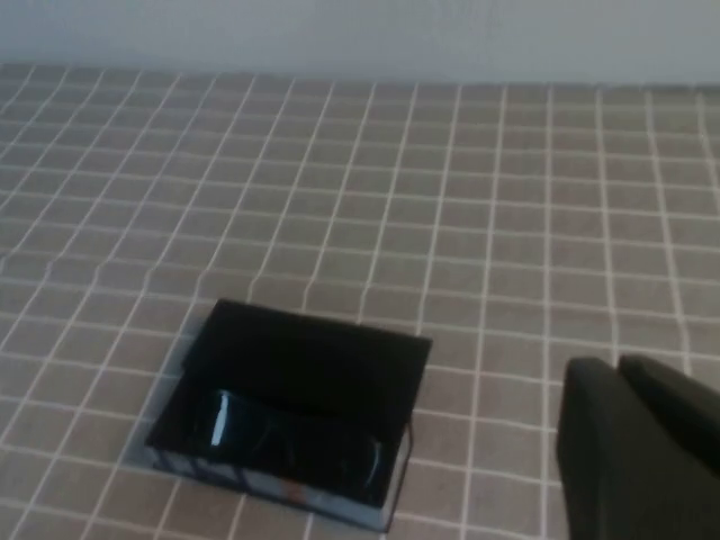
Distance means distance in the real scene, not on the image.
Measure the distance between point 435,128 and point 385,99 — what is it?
0.267ft

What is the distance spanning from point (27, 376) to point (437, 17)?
52.9cm

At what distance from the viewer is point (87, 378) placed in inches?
21.18

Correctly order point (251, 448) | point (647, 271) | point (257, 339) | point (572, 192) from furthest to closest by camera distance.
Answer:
point (572, 192)
point (647, 271)
point (257, 339)
point (251, 448)

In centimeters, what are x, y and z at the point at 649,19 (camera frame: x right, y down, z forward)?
(29.2, -26.5, 68.9)

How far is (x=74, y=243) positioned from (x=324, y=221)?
0.774 feet

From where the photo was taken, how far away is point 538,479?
448mm

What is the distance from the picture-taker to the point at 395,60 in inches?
30.43

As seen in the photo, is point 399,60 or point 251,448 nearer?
point 251,448

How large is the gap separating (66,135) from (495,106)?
0.476 m

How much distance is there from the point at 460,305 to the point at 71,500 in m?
0.319

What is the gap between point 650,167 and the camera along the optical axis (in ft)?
2.130

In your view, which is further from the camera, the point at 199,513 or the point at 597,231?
the point at 597,231

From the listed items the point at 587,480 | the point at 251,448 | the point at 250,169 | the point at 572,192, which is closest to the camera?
the point at 587,480

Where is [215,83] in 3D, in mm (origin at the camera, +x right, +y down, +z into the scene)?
(-170, -240, 820)

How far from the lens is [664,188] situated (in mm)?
628

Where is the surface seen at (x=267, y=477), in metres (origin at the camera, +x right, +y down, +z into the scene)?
(-0.057, 0.122, 0.431)

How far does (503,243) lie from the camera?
599 mm

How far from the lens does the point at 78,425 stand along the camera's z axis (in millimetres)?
509

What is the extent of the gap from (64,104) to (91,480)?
0.517 m

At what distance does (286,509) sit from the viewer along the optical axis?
450 mm

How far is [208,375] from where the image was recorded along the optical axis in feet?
1.584

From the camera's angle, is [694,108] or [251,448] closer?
[251,448]
